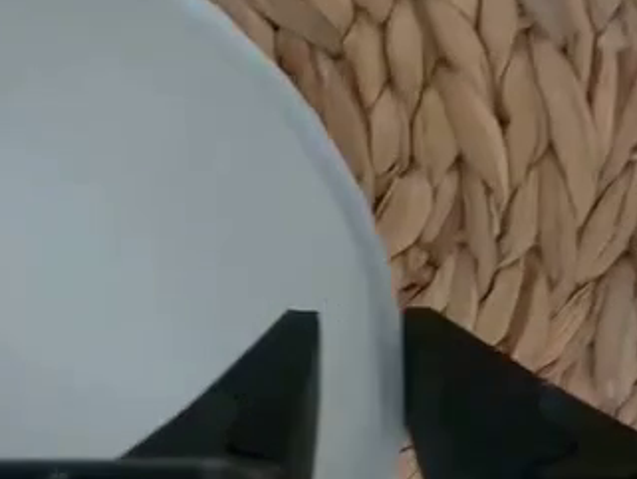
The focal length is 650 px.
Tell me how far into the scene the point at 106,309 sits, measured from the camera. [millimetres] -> 152 mm or so.
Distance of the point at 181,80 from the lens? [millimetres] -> Around 127 mm.
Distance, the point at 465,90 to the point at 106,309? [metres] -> They're about 0.103 m apart.
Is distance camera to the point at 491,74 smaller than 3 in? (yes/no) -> No.
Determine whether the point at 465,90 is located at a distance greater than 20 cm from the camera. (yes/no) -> No.
